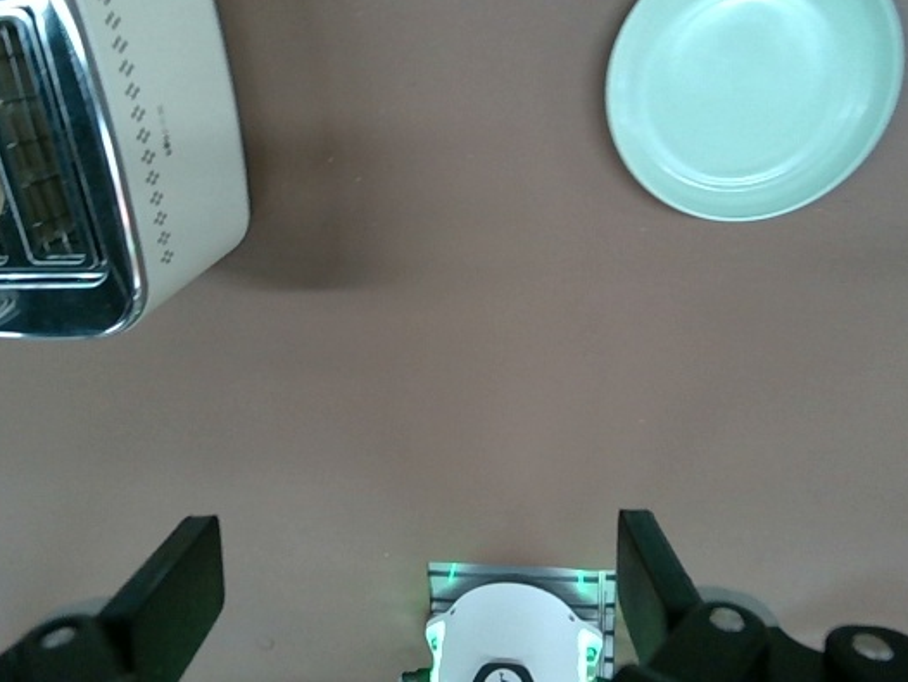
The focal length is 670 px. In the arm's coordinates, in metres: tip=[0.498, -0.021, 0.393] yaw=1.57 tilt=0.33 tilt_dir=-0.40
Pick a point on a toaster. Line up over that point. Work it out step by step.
Toaster: pixel (75, 35)
Where the gripper would land: (518, 161)
Gap right in the picture ≈ -0.227 m
Gap up in the picture ≈ 0.107 m
Picture right, in the arm's axes = (cos(yaw), sin(yaw)) = (cos(1.57), sin(1.57)) = (0.001, 1.000)
Picture up, in the arm's axes = (-sin(yaw), cos(yaw)) = (-1.000, 0.001)
Move = gap right * picture right + gap up * picture up = -0.227 * (0.001, 1.000) + 0.107 * (-1.000, 0.001) = (-0.107, -0.227) m
Goal = tip + move = (0.498, -0.021) + (-0.107, -0.227) = (0.391, -0.248) m
Distance to move = sqrt((-0.107)^2 + (-0.227)^2) = 0.251 m
Lined up before moving (within 0.02 m)? 0.251 >= 0.02, so no
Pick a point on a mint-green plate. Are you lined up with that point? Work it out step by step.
Mint-green plate: pixel (755, 73)
Where the gripper would land: (518, 161)
Gap right in the picture ≈ 0.171 m
Gap up in the picture ≈ 0.067 m
Picture right, in the arm's axes = (cos(yaw), sin(yaw)) = (cos(1.57), sin(1.57)) = (0.001, 1.000)
Picture up, in the arm's axes = (-sin(yaw), cos(yaw)) = (-1.000, 0.001)
Move = gap right * picture right + gap up * picture up = 0.171 * (0.001, 1.000) + 0.067 * (-1.000, 0.001) = (-0.067, 0.171) m
Goal = tip + move = (0.498, -0.021) + (-0.067, 0.171) = (0.431, 0.150) m
Distance to move = sqrt((-0.067)^2 + 0.171^2) = 0.184 m
Lined up (within 0.02 m)? 0.184 >= 0.02, so no
